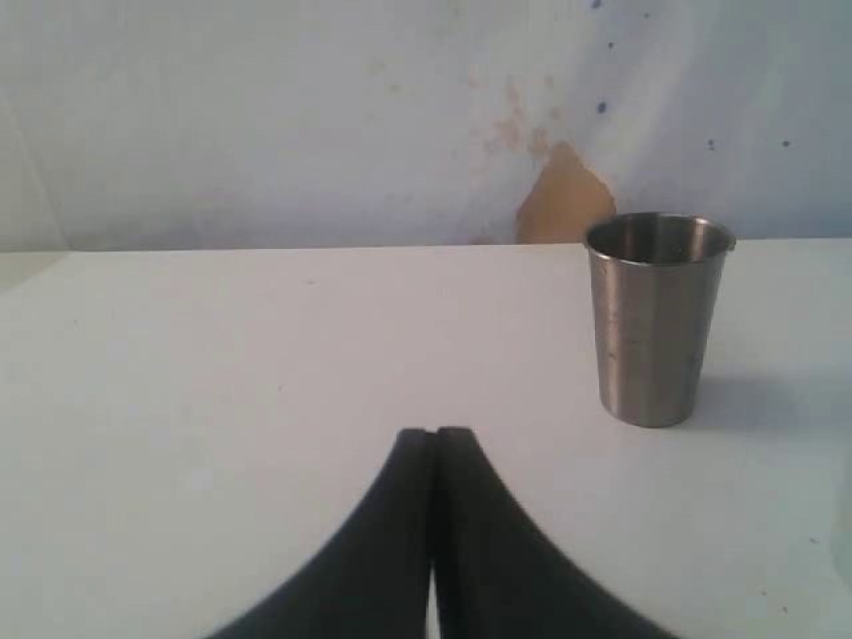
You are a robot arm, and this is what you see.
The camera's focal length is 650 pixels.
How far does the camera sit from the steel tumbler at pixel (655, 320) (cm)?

38.9 cm

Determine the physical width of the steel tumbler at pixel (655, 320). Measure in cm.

7.2 cm

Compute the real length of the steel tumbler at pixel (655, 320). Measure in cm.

13.8 cm

